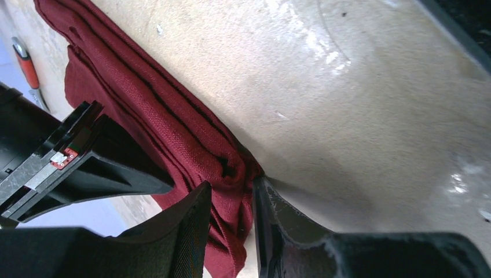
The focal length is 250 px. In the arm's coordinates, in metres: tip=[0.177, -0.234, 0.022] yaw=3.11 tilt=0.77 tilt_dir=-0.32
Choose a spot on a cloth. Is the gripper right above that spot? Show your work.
Cloth: at (114, 75)
Spot straight below the gripper: (236, 183)
Offset right in the image ≈ -0.114 m
Offset up in the image ≈ 0.038 m
Image right, in the arm's axes = (cos(yaw), sin(yaw)) = (cos(3.11), sin(3.11)) = (-1.000, 0.032)
Image up, in the arm's axes = (-sin(yaw), cos(yaw)) = (-0.032, -1.000)
Move = offset right * image right + offset up * image up = -0.114 * (-1.000, 0.032) + 0.038 * (-0.032, -1.000) = (0.113, -0.042) m
Target = tip + move = (0.177, -0.234) + (0.113, -0.042) = (0.290, -0.276) m
Length of the move = sqrt(0.113^2 + (-0.042)^2) = 0.121 m
Lined up (within 0.02 m)? 0.121 >= 0.02, so no
